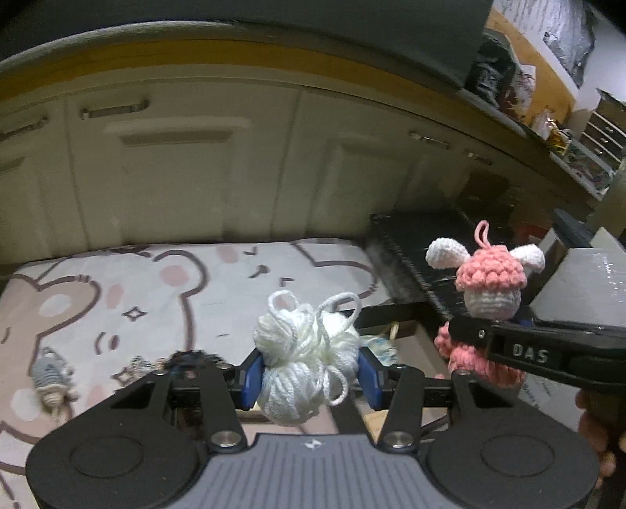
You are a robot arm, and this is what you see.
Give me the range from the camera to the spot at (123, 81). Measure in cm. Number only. 25
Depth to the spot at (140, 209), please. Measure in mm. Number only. 410
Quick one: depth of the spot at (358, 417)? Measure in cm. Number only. 27
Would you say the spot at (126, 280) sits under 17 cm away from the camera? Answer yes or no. no
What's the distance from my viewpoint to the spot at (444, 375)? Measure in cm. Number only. 40
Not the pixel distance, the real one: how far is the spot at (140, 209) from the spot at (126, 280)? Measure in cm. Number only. 12
